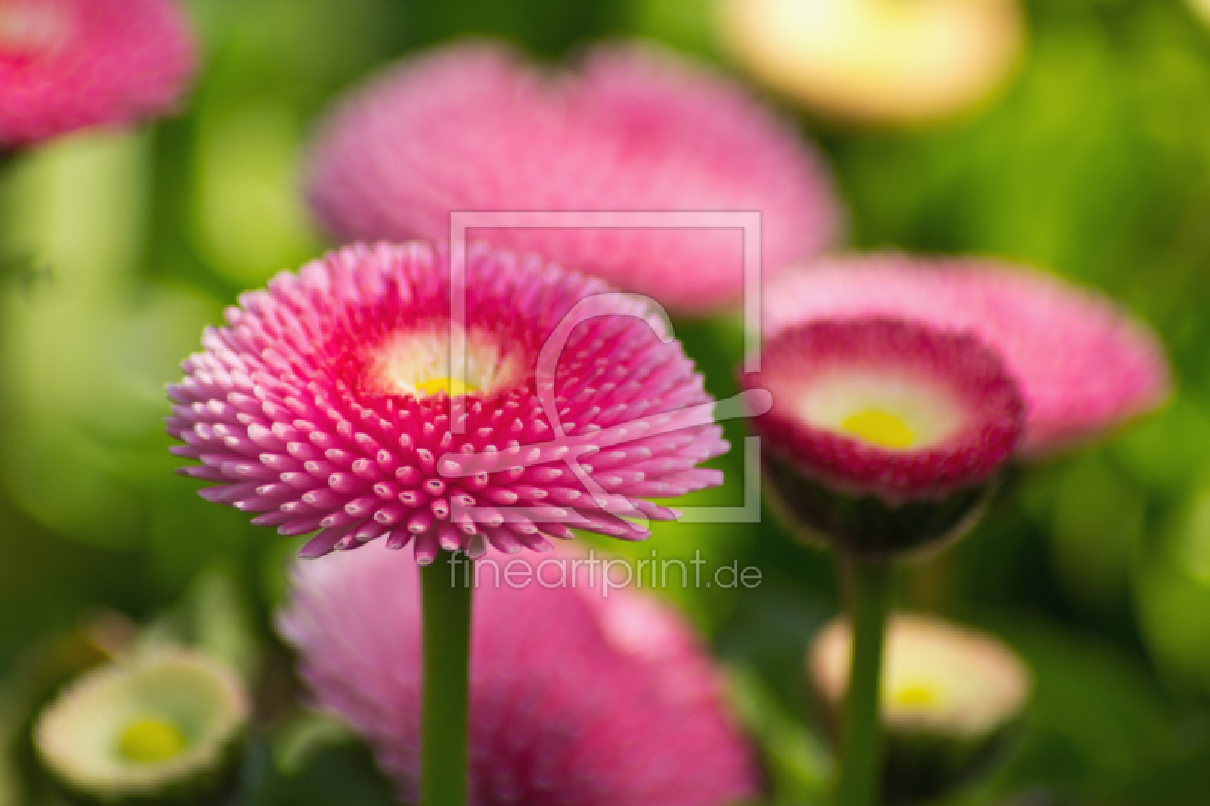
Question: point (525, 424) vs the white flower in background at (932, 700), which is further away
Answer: It would be the white flower in background at (932, 700).

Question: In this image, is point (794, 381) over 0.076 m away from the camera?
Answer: yes

